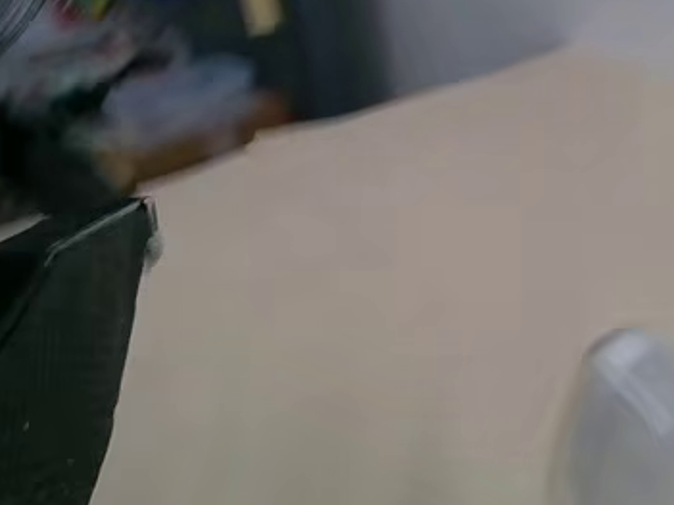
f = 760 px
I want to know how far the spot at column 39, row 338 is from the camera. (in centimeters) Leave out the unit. 7.2
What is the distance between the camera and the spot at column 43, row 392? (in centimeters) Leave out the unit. 7.3
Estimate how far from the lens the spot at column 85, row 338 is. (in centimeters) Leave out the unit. 8.3
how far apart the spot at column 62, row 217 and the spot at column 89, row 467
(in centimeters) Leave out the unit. 2.7
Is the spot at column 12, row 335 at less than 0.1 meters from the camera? yes
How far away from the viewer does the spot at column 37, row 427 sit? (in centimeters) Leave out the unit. 7.2
